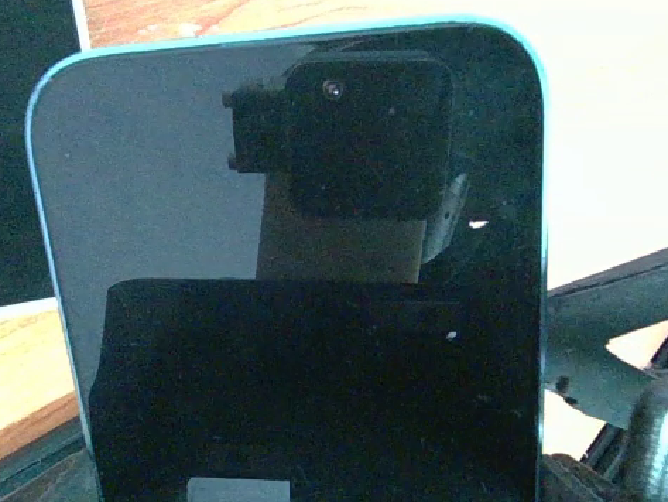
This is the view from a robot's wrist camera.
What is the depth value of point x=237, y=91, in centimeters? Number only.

7.6

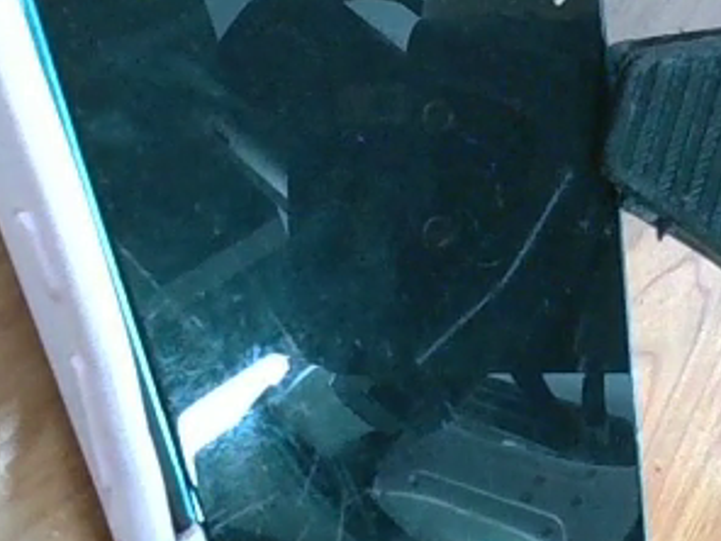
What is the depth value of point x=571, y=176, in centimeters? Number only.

11.3

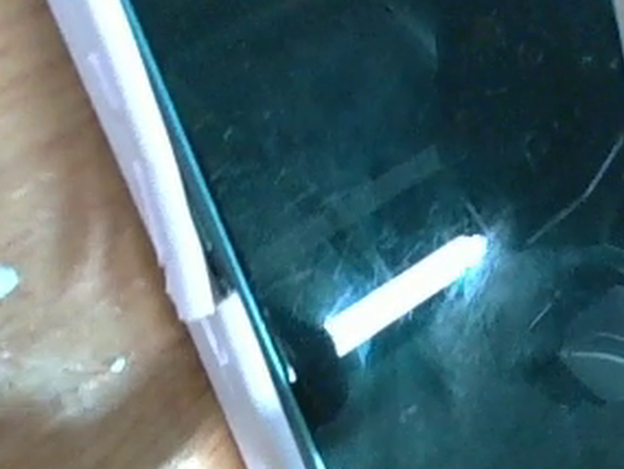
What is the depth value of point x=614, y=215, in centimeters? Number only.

14.2

